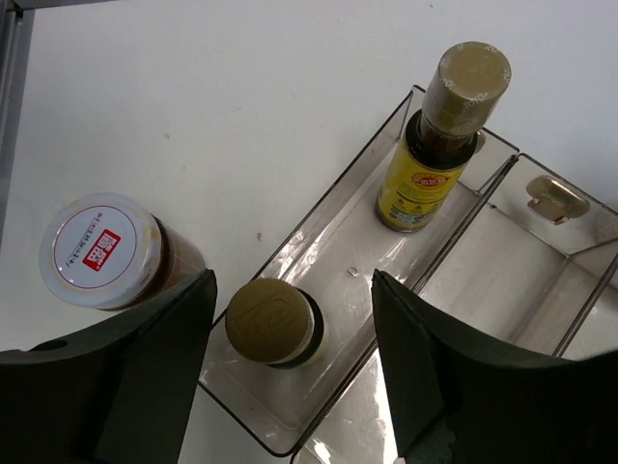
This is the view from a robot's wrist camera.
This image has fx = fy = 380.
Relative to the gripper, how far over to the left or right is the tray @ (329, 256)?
21 millimeters right
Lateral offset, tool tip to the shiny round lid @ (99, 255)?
101 millimeters left
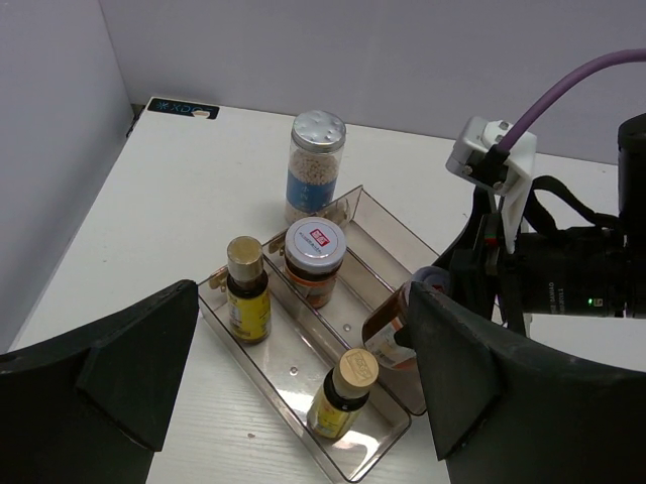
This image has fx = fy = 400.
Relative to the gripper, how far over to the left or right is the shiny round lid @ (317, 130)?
5 millimeters right
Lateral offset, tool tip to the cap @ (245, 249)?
50 millimeters left
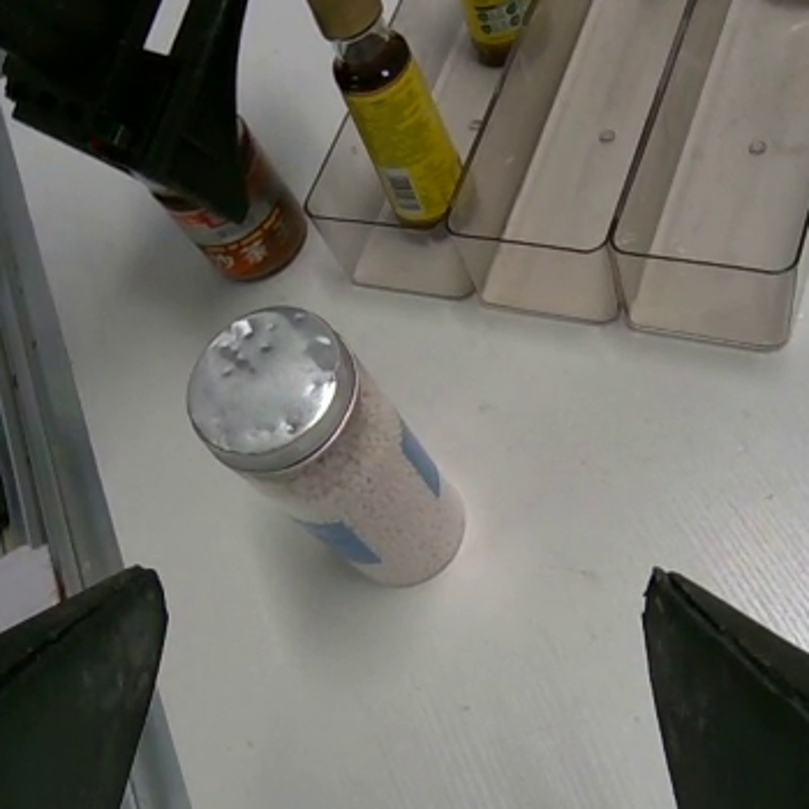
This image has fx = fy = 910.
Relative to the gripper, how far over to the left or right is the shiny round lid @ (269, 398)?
51 millimeters left
